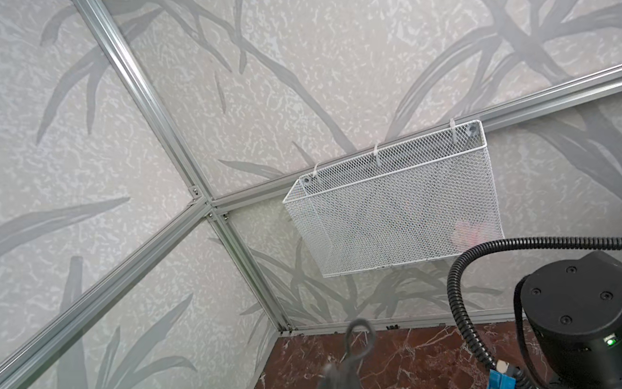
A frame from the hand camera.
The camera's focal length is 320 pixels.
[request] Between point <317, 150> and point <340, 68>, what's the distance? Give it in cm. Just the number.
[reply] 15.2
[request] Let me know the depth of point <290, 120>. Give it in cm. Just the number.
[reply] 63.6
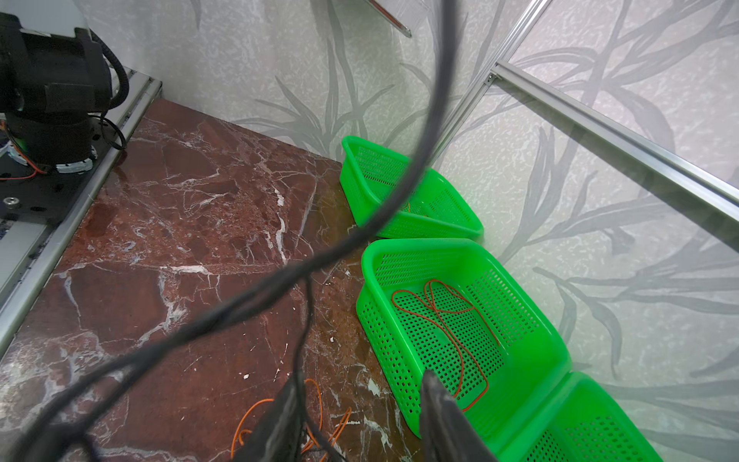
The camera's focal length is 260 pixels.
[request] Between point <364, 42> and point <356, 212>, what's the distance? Give it in cm. Just the number.
[reply] 38.7
[request] Let me know the depth of point <473, 32>. Give it in cm. Just the number.
[reply] 66.4
